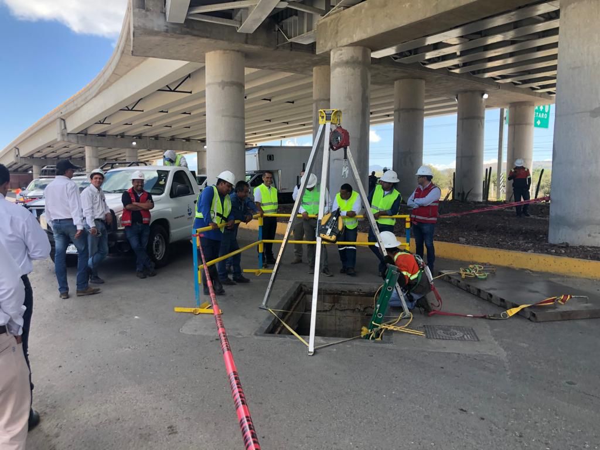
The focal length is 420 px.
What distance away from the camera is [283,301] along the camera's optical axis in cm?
617

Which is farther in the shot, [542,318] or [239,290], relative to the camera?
[239,290]

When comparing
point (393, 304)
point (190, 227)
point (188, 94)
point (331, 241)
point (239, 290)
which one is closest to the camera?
point (331, 241)

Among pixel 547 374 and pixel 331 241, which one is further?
pixel 331 241

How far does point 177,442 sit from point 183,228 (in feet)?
21.5

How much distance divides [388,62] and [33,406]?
52.7 ft

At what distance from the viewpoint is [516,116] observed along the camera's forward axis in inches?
1014

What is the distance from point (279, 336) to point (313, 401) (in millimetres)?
1444

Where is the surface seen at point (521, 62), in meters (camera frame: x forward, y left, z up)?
(17.41, -9.12, 6.68)

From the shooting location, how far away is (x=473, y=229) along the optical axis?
37.0ft

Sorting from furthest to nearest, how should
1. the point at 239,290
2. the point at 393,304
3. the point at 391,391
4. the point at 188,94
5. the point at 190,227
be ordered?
1. the point at 188,94
2. the point at 190,227
3. the point at 239,290
4. the point at 393,304
5. the point at 391,391

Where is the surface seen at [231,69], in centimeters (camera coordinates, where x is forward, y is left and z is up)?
(1345, 217, 494)

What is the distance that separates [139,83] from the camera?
1961 cm

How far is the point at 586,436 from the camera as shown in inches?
118

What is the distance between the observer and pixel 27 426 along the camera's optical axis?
2373 millimetres

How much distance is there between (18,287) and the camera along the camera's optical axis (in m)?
2.24

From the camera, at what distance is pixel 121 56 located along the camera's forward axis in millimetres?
18156

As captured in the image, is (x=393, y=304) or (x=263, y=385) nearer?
(x=263, y=385)

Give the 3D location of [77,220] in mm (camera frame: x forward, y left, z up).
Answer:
(6203, 3258, 73)

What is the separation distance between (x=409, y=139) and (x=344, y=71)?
8226 mm

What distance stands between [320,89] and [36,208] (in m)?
10.3

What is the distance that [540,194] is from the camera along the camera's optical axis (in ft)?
138

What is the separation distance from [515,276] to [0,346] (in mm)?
7276
